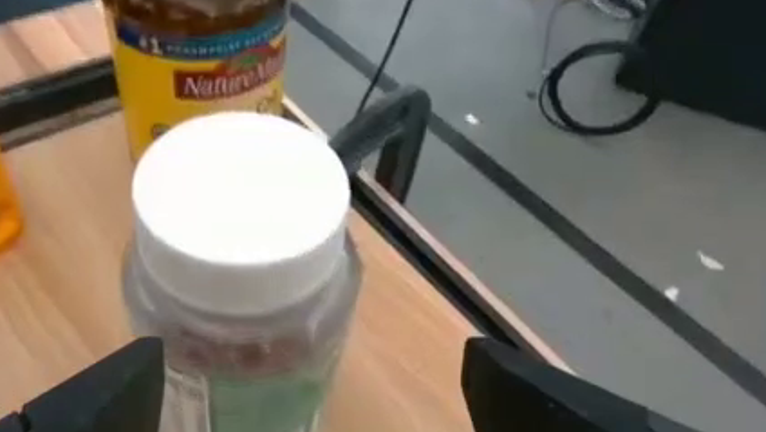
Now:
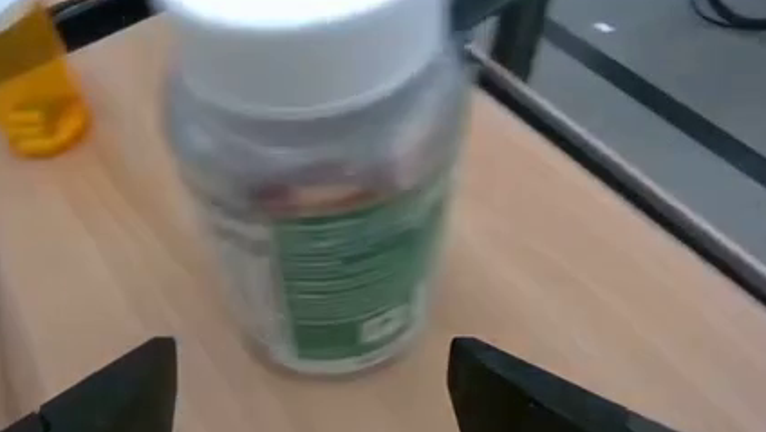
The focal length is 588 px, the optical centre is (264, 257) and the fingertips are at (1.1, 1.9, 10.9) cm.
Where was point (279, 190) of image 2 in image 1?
[215, 358]
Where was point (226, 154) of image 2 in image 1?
[174, 323]
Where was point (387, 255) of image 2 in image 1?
[295, 399]
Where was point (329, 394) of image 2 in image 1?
out of view
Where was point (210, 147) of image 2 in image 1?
[160, 313]
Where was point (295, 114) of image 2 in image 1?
[233, 311]
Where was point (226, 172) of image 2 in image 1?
[173, 337]
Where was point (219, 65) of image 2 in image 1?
[180, 270]
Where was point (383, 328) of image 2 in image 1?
out of view
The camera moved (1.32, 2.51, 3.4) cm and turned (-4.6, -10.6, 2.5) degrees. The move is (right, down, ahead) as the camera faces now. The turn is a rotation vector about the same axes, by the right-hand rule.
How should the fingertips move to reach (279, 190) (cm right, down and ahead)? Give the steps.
Match in image 1: (215, 358)
Lens distortion: small
Without the rotation = (215, 358) rotated by (4.6, 10.6, -2.5) degrees = (327, 310)
Parallax in y = 310 - 190 = 120 px
Pixels from centre = 310 - 257 = 53 px
Depth = (focal length * move down - pixels from centre * move ahead) / parallax = (588 * 2.51 - 53 * 3.4) / 120 = (1475.88 - 180.2) / 120 = 1295.68 / 120 = 10.8 cm
Right of the camera = (x - centre x) * depth / focal length = (279 - 264) * 10.8 / 588 = 0.3 cm
Down from the camera = (y - centre y) * depth / focal length = (190 - 257) * 10.8 / 588 = -1.2 cm
From the fingertips = (right, down, depth) - fingertips = (0.3, -1.2, 10.8) - (1.1, 1.9, 10.9) = (-0.8, -3.1, -0.1) cm
Between the fingers? no
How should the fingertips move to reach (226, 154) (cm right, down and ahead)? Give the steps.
Match in image 1: (174, 323)
Lens distortion: small
Without the rotation = (174, 323) rotated by (4.6, 10.6, -2.5) degrees = (286, 276)
Parallax in y = 276 - 154 = 122 px
Pixels from centre = 276 - 257 = 19 px
Depth = (focal length * move down - pixels from centre * move ahead) / parallax = (588 * 2.51 - 19 * 3.4) / 122 = (1475.88 - 64.6) / 122 = 1411.28 / 122 = 11.6 cm
Right of the camera = (x - centre x) * depth / focal length = (226 - 264) * 11.6 / 588 = -0.7 cm
Down from the camera = (y - centre y) * depth / focal length = (154 - 257) * 11.6 / 588 = -2.0 cm
From the fingertips = (right, down, depth) - fingertips = (-0.7, -2.0, 11.6) - (1.1, 1.9, 10.9) = (-1.8, -3.9, 0.7) cm
Between the fingers? no
